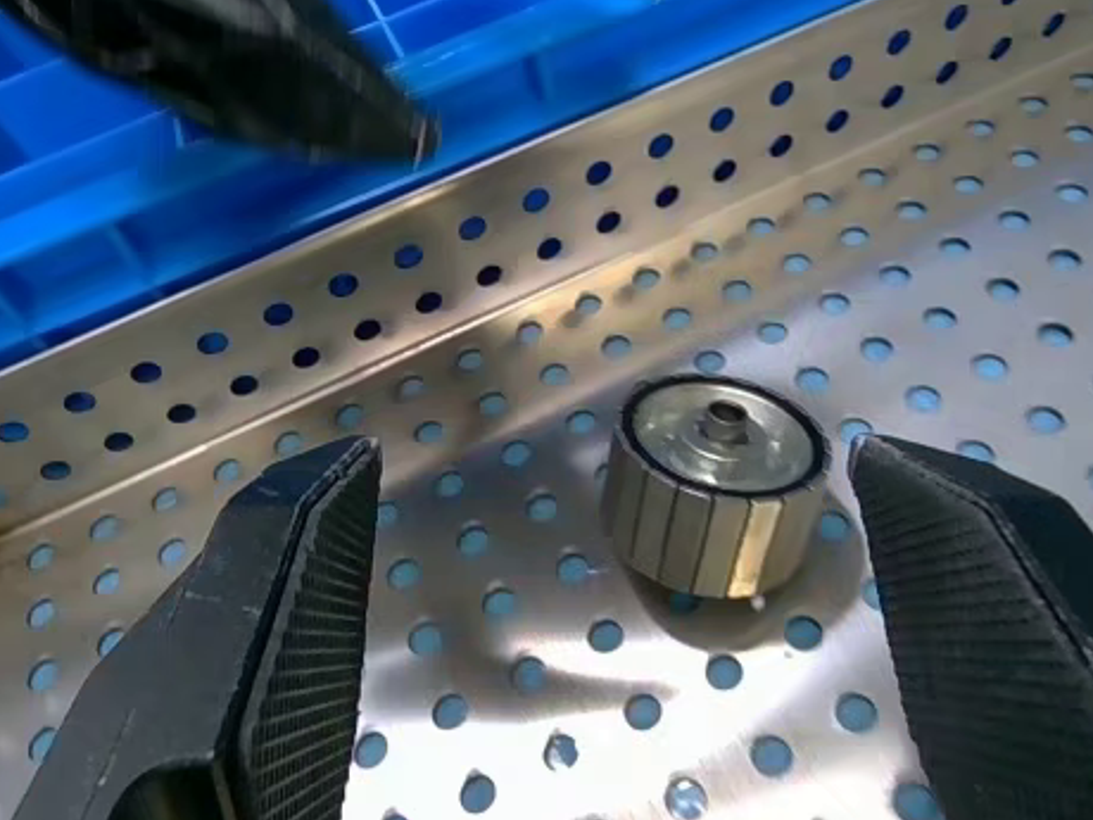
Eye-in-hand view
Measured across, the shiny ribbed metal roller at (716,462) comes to 3.4 centimeters.
